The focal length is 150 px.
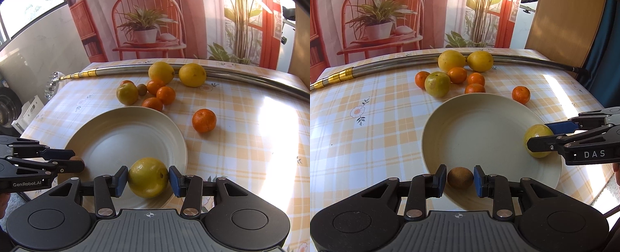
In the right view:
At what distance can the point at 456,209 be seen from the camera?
153 mm

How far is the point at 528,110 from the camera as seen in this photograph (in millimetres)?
246

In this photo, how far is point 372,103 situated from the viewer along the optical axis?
24.4 cm

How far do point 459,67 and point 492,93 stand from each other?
87 millimetres

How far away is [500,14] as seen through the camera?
63.4 centimetres

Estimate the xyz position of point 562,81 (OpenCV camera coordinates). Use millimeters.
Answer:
(328, -153, 426)

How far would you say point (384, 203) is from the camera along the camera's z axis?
6.0 cm

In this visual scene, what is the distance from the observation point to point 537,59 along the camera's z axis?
447 mm

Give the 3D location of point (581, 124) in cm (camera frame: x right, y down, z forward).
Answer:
(17.3, -0.5, 18.1)

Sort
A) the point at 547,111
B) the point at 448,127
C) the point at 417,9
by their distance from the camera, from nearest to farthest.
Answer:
the point at 448,127 < the point at 547,111 < the point at 417,9

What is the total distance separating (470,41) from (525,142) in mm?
713

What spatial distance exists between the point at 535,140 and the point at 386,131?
0.208m

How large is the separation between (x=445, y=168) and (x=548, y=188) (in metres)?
0.086

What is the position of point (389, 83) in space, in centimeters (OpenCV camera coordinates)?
(-16.1, -9.2, 29.0)

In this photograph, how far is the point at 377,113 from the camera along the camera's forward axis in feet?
0.755

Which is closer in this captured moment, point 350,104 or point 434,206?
point 434,206

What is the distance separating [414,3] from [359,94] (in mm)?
552

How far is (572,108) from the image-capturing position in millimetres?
327

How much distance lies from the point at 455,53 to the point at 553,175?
0.298 meters

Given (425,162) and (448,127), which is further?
(448,127)

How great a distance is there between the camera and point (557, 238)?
3.8 cm

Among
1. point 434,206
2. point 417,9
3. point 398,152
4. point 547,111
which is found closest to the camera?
point 434,206
